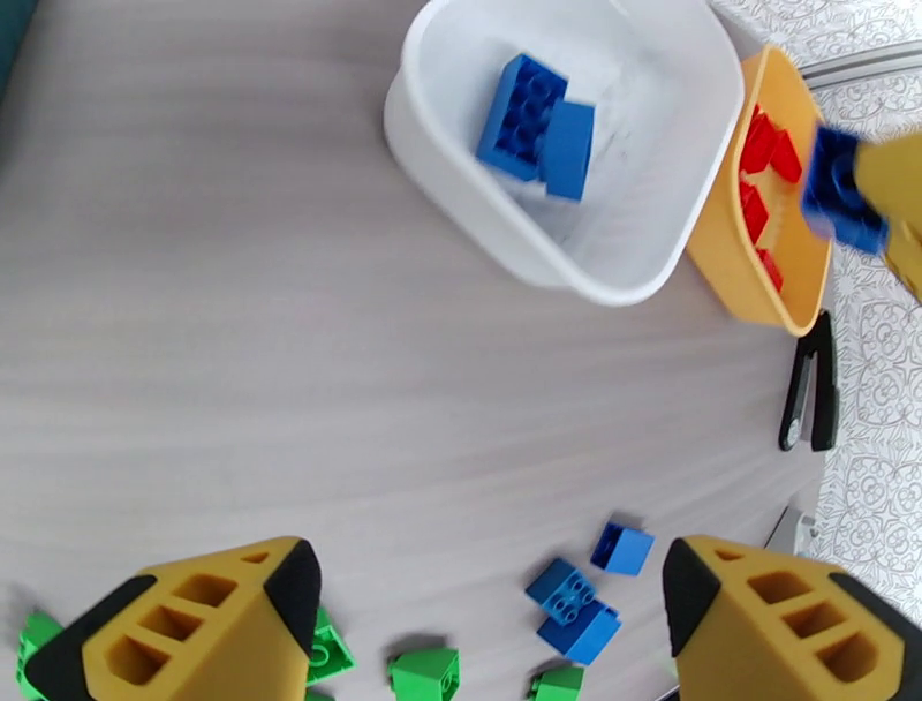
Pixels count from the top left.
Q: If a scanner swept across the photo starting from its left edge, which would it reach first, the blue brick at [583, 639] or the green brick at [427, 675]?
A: the green brick
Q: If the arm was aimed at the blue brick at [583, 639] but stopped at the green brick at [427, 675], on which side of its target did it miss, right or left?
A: left
